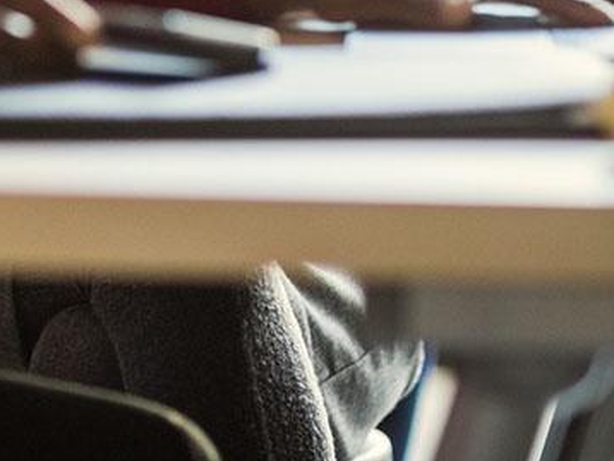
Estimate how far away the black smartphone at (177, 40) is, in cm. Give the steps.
Edge pixels: (85, 53), (266, 66)
Physical size parallel to the image plane ≈ 7.5 cm
Size in pixels = √((266 − 85)² + (66 − 53)²) = 181 px
Focal length ≈ 4810 px
Depth = focal length × physical size ÷ size in pixels = 4810 × 7.5 ÷ 181 = 199.3 cm
